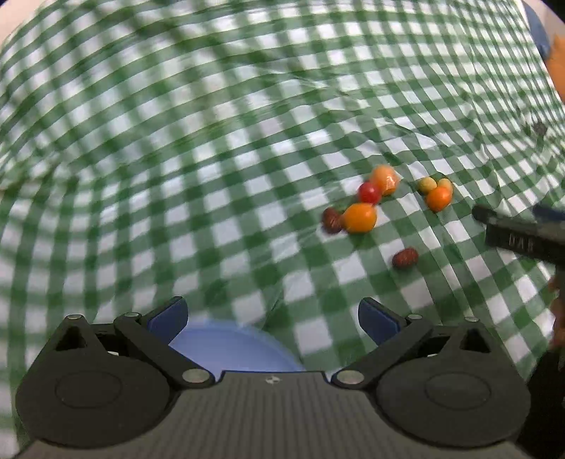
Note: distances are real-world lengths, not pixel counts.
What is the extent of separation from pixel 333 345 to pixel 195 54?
1.597ft

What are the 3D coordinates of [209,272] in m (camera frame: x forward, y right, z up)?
(0.300, -0.076, -0.044)

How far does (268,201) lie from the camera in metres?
0.349

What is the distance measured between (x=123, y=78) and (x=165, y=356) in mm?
478

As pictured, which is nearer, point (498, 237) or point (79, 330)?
point (79, 330)

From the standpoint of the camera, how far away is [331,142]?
0.393 metres

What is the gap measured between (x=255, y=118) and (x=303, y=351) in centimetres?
37.0

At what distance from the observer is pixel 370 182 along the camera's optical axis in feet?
1.049

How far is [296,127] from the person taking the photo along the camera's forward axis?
412 millimetres

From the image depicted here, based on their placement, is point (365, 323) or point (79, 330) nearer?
point (79, 330)

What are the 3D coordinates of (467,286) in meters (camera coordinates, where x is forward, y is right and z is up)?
(0.239, 0.224, -0.060)

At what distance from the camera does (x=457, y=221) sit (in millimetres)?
291

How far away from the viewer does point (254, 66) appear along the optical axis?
39.9cm

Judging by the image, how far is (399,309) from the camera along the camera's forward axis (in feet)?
0.792

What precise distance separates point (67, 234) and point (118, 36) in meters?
0.356

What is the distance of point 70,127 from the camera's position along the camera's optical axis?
34.0 cm

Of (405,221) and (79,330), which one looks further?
(405,221)
